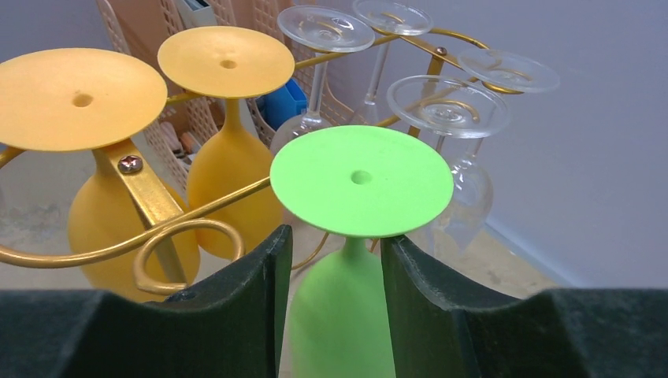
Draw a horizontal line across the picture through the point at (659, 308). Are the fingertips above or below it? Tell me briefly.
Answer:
The fingertips appear above the point at (659, 308) in the picture.
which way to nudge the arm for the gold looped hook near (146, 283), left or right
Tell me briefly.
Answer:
Left, judging by the image.
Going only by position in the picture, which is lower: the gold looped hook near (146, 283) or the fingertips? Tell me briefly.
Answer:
The gold looped hook near (146, 283) is lower in the picture.
